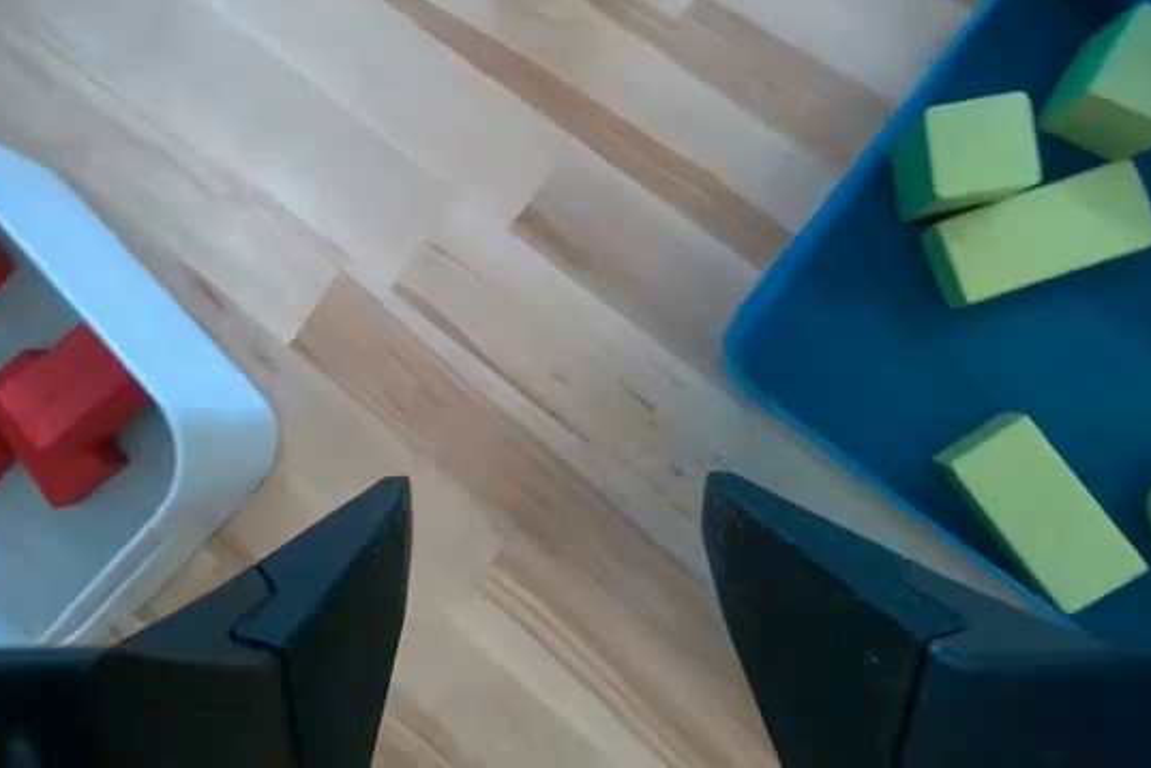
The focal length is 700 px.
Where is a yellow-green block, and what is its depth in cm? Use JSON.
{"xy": [1017, 485], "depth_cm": 22.6}
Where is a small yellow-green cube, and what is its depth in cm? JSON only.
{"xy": [965, 157], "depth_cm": 21.2}
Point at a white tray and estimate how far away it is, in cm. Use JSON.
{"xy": [3, 571], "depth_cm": 28.2}
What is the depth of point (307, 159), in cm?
28.3
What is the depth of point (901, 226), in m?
0.24
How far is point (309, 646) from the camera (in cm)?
6.5
